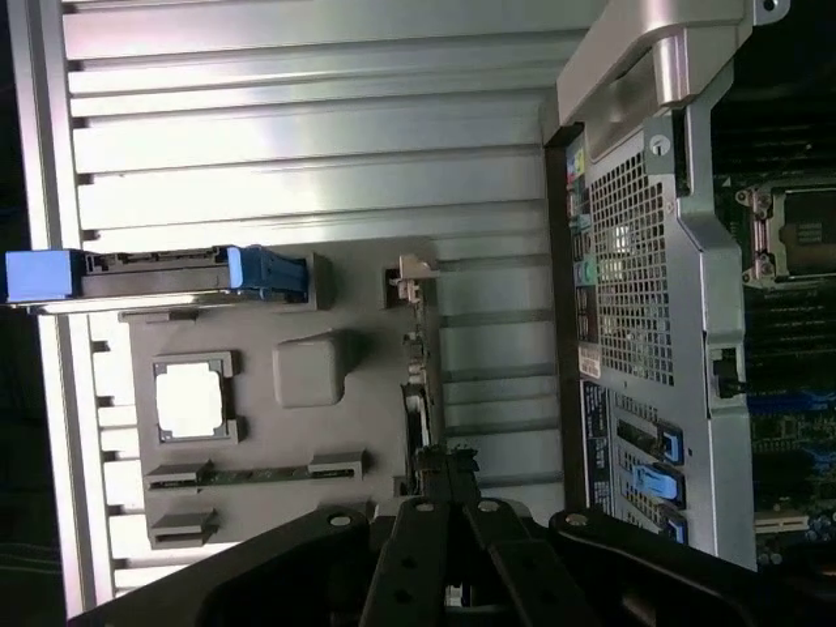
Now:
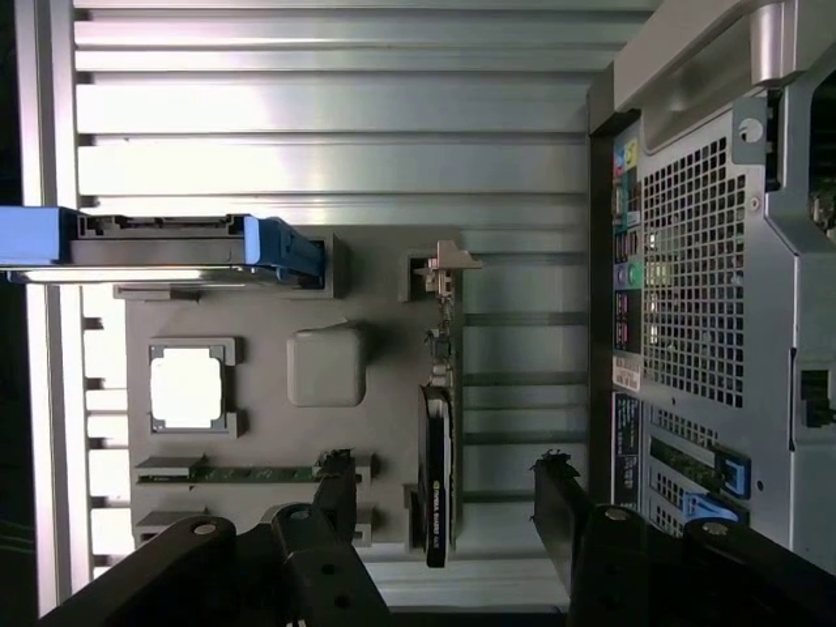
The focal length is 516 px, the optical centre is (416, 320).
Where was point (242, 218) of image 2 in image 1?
[225, 249]
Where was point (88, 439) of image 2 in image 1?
[102, 453]
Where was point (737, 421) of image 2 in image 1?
[671, 397]
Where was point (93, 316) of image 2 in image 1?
[100, 340]
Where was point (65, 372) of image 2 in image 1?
[78, 393]
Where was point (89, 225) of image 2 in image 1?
[96, 262]
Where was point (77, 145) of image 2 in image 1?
[77, 184]
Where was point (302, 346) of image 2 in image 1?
[285, 356]
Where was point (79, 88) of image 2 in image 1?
[75, 132]
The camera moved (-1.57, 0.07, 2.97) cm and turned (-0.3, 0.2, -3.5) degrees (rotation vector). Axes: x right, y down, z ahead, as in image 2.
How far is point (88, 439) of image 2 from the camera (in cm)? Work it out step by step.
In image 1: (102, 453)
Lens distortion: small
With the camera's turn undone = (102, 453) rotated by (0.3, -0.2, 3.5) degrees = (92, 431)
Parallax in y = 431 - 439 = -8 px, too small to triangulate
Depth ≈ 34.2 cm
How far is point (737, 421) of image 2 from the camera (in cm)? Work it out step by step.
In image 1: (671, 397)
Lens distortion: small
With the camera's turn undone = (671, 397) rotated by (0.3, -0.2, 3.5) degrees = (663, 409)
Parallax in x = 663 - 737 = -74 px
Pixels from centre = 663 - 416 = 247 px
Depth = (focal length * move right - pixels from centre * move ahead) / parallax = (516 * (-1.57) - 247 * 2.97) / (-74) = (-810.12 - 733.59) / (-74) = -1543.71 / (-74) = 20.9 cm
